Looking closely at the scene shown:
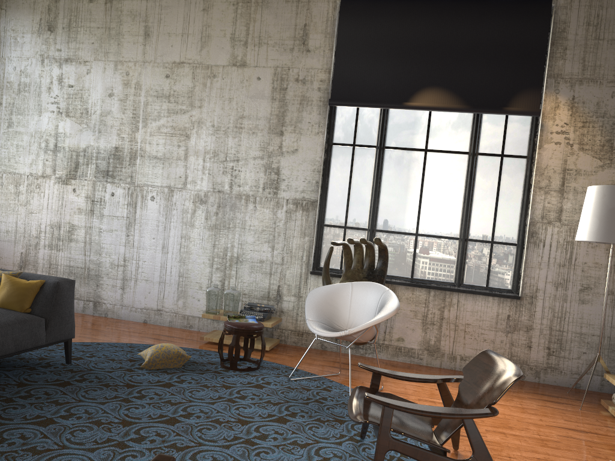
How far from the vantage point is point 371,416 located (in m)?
3.43

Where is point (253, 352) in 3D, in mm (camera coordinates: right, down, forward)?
(-632, 1227, 6256)

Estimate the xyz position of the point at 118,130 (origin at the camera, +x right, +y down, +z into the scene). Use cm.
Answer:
(-258, -160, 728)

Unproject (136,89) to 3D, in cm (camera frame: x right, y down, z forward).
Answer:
(-231, -214, 721)

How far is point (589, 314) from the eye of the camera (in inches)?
238

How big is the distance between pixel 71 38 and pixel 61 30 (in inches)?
7.8

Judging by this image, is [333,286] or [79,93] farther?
[79,93]

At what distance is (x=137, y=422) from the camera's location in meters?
3.83

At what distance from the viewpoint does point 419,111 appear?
6524 mm

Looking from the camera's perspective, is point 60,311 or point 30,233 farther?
point 30,233

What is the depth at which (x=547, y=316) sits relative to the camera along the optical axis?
20.2 ft

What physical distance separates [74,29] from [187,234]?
3.30 meters

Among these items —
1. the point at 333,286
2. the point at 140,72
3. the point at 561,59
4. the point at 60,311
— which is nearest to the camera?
the point at 60,311

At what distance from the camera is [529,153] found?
20.5 feet

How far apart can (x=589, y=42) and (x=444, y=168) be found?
209 centimetres

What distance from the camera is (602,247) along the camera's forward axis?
6.02m

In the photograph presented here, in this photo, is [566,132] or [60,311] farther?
[566,132]

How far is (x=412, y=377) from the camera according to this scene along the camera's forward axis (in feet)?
12.5

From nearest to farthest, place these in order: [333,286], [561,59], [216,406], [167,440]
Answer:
[167,440], [216,406], [333,286], [561,59]

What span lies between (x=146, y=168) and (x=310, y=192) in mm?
2287

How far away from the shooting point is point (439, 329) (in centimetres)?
641

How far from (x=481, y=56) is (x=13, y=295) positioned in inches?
218

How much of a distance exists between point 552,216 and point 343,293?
2655 mm
